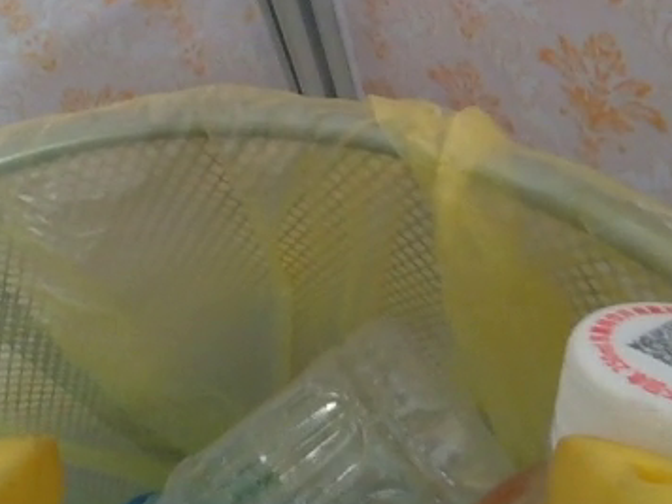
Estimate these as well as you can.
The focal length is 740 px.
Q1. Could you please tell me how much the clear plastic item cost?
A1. I'm sorry, but the photo can't show how much the clear plastic item cost.

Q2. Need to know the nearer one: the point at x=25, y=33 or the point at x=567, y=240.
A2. the point at x=567, y=240

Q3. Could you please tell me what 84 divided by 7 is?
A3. 84 divided by 7 is 12.

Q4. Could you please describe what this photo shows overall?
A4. The photo looks into a round mesh basket lined with a thin, see-through yellow bag. Inside are a clear plastic item that looks like a bottle and something with a white top bearing red print, while yellow gripper tips show at the lower edges. Behind the basket is a pale pinkish surface with an orange floral pattern.

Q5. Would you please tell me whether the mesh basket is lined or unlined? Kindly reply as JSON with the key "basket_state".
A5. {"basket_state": "lined"}

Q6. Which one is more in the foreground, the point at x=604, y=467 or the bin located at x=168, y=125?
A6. the point at x=604, y=467

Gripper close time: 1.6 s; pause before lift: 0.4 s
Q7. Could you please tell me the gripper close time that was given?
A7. The gripper close time given is 1.6 s.

